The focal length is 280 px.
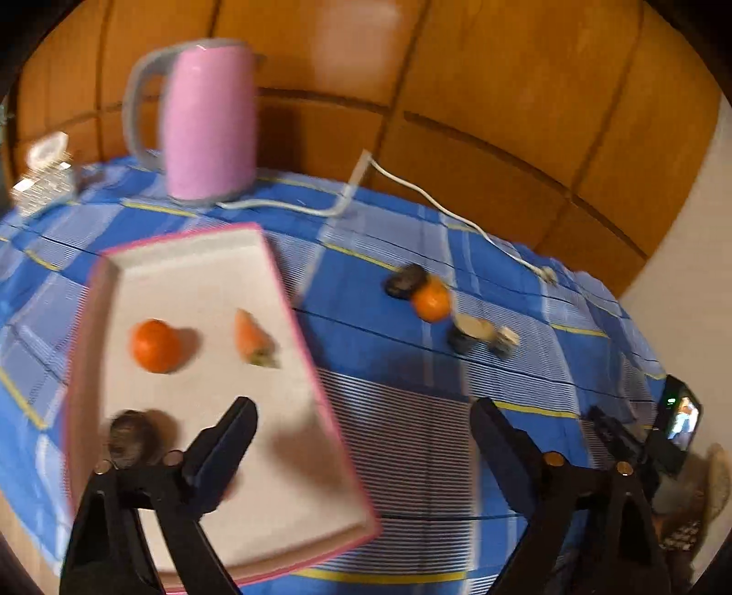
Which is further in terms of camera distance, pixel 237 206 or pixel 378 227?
pixel 378 227

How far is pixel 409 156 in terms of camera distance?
17.25 inches

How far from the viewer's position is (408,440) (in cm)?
19.4

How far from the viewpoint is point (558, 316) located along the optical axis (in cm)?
36.5

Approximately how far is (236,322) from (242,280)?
0.056m

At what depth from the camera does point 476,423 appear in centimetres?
9.6

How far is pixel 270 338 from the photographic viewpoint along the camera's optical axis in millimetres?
217

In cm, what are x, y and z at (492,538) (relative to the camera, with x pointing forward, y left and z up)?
(14.6, -9.7, -16.6)

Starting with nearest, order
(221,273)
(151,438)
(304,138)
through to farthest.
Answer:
(151,438)
(221,273)
(304,138)

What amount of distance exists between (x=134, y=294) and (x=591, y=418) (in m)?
0.538

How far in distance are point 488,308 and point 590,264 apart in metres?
0.461

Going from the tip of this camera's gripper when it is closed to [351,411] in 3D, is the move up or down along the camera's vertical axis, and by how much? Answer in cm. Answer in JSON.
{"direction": "down", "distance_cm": 3.4}

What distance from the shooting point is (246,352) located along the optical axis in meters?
0.183

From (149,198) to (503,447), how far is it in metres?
0.503

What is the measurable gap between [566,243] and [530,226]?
11.4 cm

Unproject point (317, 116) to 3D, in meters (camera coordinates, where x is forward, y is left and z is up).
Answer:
(0.394, 0.081, 0.354)

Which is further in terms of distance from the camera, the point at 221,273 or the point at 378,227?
the point at 378,227

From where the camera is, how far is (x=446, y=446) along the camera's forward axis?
19.6cm

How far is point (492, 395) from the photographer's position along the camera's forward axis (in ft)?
0.798

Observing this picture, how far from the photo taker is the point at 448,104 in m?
0.355

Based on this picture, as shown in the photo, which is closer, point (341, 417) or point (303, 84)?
point (341, 417)

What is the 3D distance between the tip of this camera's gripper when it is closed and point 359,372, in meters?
0.095

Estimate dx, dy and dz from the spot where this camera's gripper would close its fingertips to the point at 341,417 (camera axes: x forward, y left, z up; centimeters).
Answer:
(6.3, 1.5, -3.7)

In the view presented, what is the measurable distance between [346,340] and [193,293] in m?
0.150

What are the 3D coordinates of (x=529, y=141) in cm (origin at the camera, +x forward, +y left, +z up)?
(36.9, -30.2, 32.2)

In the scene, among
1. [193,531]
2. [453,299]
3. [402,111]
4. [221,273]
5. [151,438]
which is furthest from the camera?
[402,111]

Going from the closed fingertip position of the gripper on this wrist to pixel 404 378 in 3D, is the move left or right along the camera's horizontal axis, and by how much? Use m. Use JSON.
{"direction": "right", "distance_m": 0.035}
